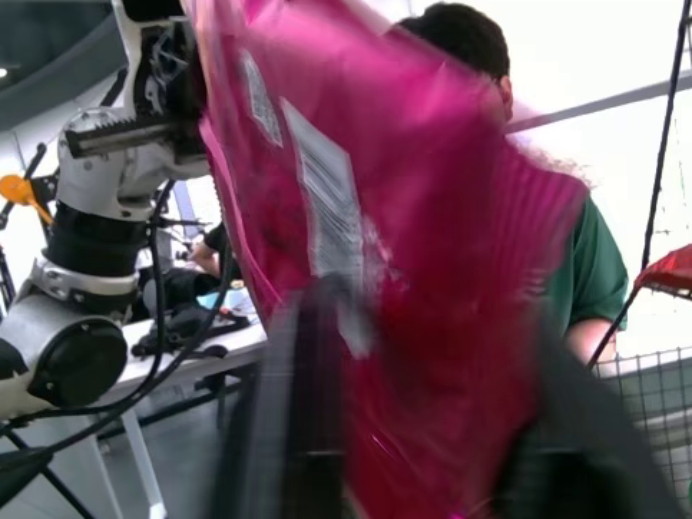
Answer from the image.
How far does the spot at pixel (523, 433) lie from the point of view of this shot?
Close to 2.9 in.
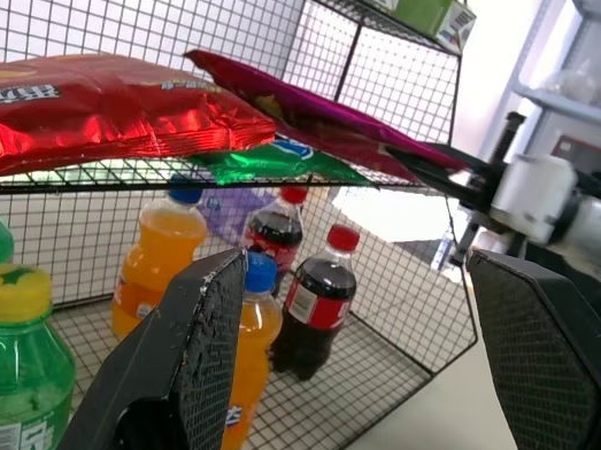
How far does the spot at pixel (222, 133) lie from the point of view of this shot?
Close to 8.2 in.
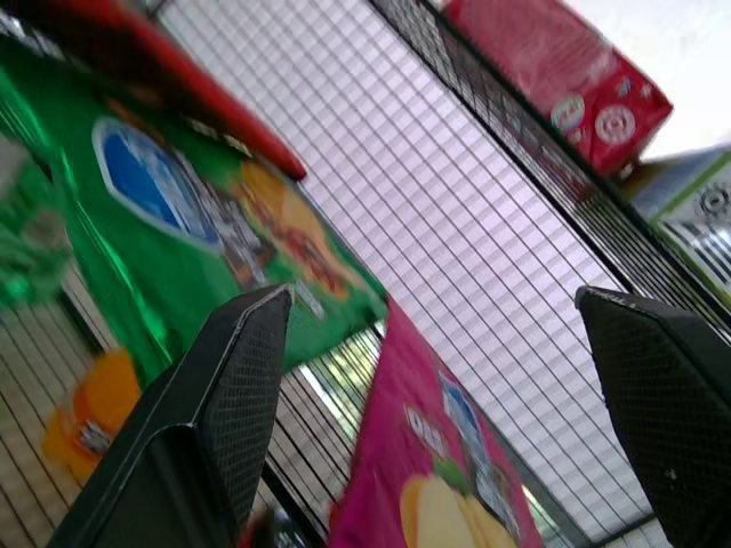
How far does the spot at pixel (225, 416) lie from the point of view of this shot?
Close to 2.6 in.
